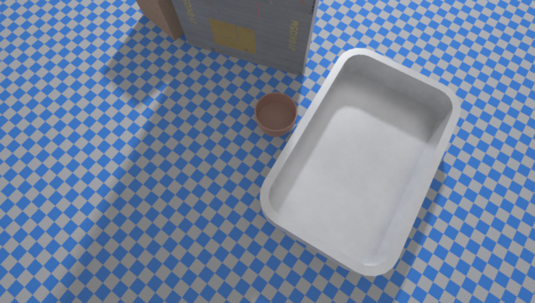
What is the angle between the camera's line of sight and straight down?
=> 18°
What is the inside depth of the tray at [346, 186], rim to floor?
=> 36 mm
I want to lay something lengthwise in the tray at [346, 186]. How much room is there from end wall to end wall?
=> 215 mm
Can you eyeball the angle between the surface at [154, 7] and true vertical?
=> 0°
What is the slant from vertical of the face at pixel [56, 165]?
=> 90°
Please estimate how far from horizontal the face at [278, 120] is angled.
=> 0°
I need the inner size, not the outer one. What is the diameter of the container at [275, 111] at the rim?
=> 48 mm
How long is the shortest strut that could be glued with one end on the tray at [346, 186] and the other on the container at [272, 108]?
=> 8 mm
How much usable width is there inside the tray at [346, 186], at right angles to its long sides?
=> 131 mm
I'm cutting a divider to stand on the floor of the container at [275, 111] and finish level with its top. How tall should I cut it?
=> 21 mm
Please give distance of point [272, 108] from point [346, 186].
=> 132 mm
